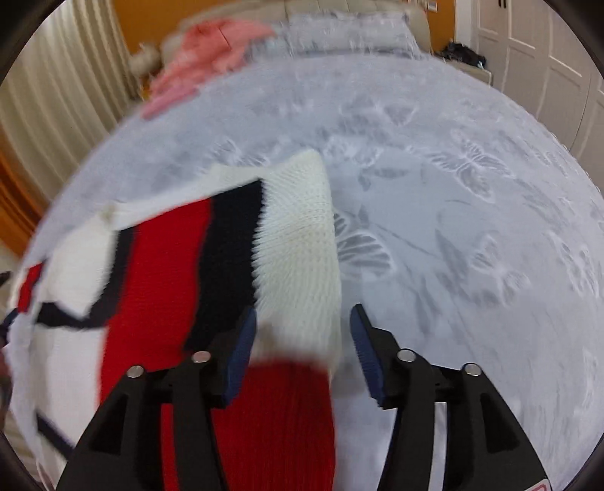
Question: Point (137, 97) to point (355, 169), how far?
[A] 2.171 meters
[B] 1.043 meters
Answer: A

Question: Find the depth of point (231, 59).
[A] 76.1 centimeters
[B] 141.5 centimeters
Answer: A

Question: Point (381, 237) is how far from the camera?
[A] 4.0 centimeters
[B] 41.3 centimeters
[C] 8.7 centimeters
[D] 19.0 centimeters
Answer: D

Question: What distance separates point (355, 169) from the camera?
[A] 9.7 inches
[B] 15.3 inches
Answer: A

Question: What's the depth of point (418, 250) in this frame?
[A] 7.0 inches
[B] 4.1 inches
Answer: A

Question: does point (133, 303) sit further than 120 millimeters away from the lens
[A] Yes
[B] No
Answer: A

